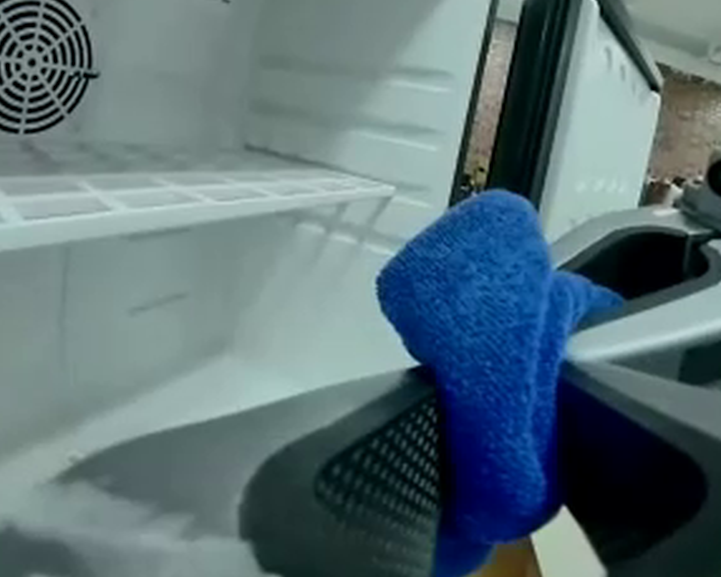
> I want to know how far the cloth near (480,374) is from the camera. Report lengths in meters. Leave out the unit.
0.097
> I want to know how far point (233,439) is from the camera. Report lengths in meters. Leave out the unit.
0.081
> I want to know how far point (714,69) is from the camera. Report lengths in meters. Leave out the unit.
2.353
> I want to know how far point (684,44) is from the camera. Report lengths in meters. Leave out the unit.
2.360
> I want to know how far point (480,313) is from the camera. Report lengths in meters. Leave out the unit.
0.098
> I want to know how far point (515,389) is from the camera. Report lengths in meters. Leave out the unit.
0.095
